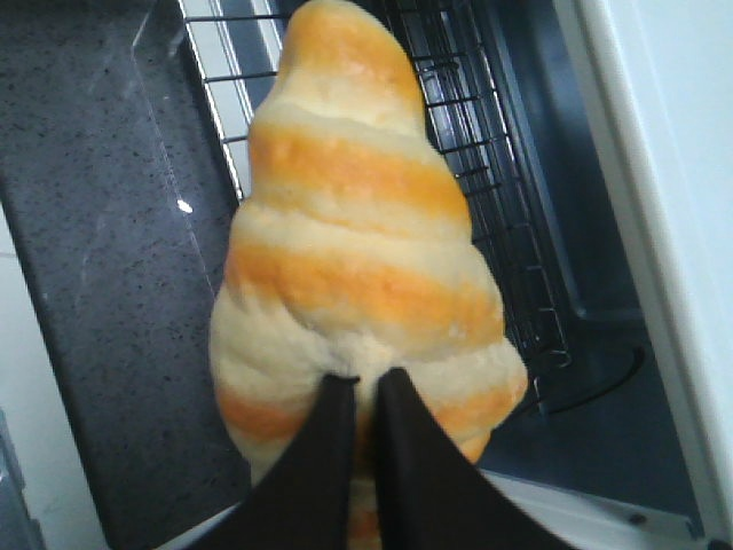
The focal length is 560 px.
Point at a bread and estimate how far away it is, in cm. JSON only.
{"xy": [357, 275], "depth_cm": 11.3}
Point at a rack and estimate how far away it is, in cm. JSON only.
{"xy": [237, 37], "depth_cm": 25.6}
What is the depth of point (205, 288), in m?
0.277
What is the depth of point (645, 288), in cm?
17.8
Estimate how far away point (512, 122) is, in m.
0.377
